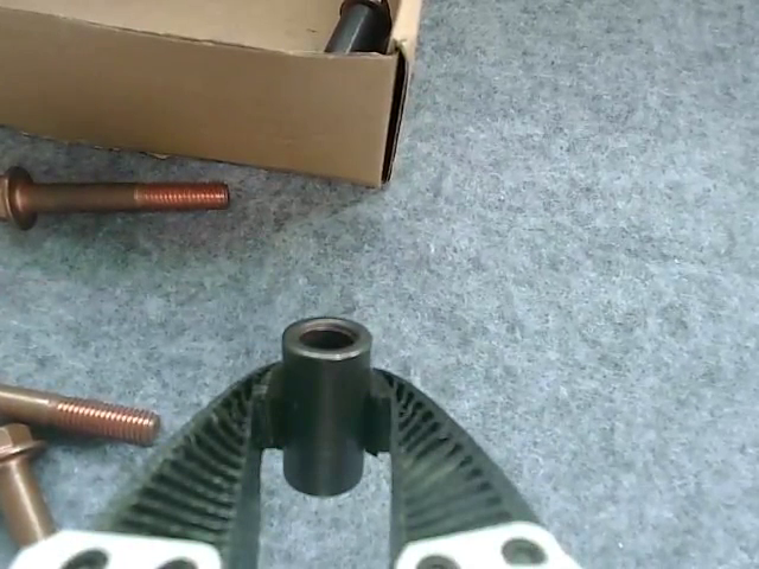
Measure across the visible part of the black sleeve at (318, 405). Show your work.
Actual size ≈ 2.1 cm
Opposite edges: (269, 404), (369, 408)
Apparent size = √((369 − 269)² + (408 − 404)²) = 100 px
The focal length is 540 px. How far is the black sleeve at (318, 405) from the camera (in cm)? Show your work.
Depth = focal length × actual size ÷ apparent size = 540 × 2.1 ÷ 100 = 11.3 cm
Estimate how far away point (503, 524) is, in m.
0.081
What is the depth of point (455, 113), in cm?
20.4
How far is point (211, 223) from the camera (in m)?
0.183
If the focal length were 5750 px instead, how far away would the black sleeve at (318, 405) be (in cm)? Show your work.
Depth = focal length × actual size ÷ apparent size = 5750 × 2.1 ÷ 100 = 120.8 cm
